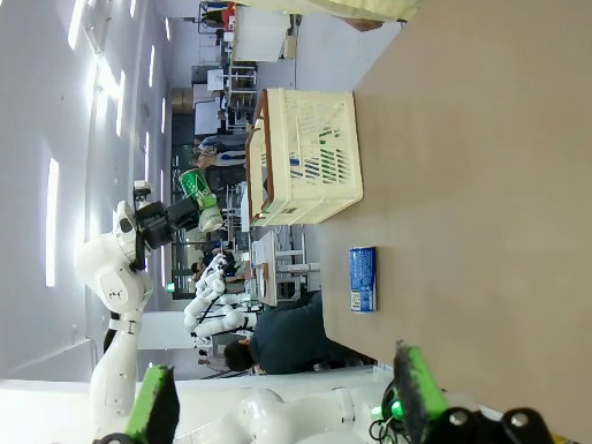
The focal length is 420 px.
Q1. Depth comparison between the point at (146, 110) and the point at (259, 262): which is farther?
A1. the point at (146, 110)

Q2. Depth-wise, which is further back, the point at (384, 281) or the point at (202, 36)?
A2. the point at (202, 36)

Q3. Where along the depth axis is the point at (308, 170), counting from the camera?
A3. 86.0 cm

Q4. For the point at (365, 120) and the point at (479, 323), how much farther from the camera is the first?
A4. 35.4 cm

